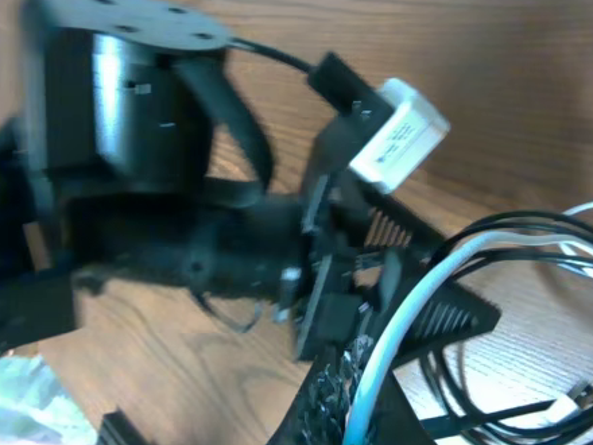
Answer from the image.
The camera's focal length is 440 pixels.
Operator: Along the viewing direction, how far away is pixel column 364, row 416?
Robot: Around 6.5 cm.
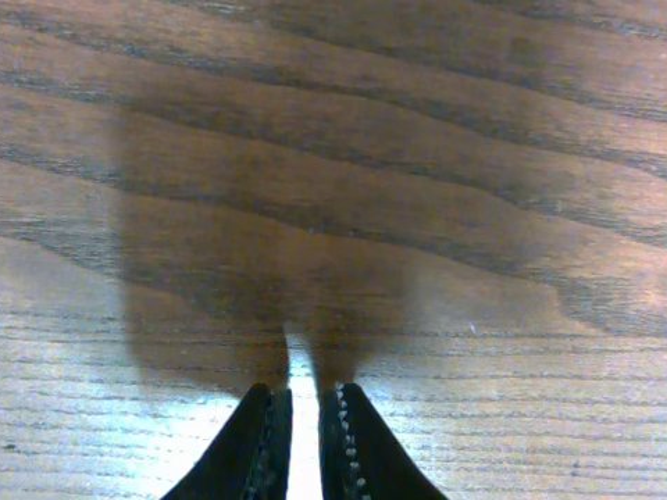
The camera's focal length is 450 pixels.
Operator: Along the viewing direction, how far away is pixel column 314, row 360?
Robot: Around 9.9 cm.
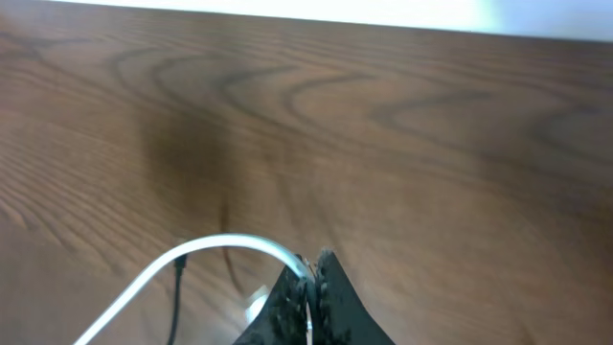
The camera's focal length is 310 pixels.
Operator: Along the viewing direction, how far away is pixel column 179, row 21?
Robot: Around 43.7 cm.
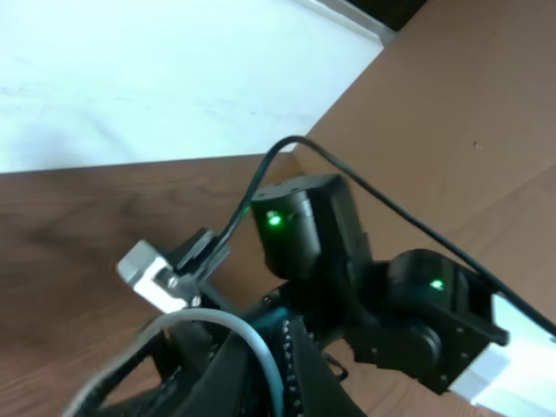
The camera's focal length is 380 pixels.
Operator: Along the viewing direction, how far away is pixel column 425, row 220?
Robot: Around 87.3 cm.
